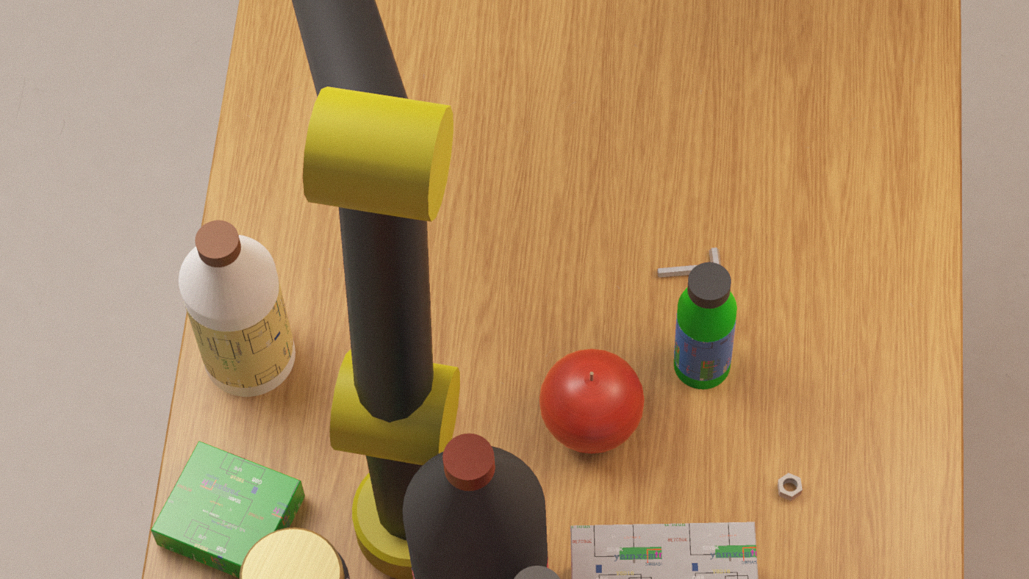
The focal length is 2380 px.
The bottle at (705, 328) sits 1.67 meters from the camera.
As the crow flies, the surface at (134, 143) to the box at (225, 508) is 1.02 meters.
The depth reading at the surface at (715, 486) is 1.71 meters.
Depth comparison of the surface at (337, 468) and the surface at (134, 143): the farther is the surface at (134, 143).
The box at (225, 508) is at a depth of 1.69 meters.
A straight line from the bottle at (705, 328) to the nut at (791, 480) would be 0.13 meters long.
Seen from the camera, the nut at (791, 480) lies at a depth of 1.71 meters.
